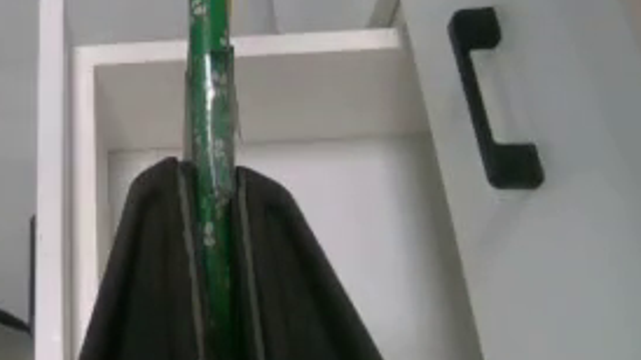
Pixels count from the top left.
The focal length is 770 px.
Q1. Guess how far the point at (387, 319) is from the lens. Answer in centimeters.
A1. 65.6 cm

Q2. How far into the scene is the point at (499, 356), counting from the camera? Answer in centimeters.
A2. 42.9 cm

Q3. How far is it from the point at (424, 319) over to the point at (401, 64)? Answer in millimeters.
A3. 211 mm

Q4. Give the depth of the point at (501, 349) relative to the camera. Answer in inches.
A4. 16.8 in

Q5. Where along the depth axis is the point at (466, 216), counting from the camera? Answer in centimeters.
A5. 46.0 cm

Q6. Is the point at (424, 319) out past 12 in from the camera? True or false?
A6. true

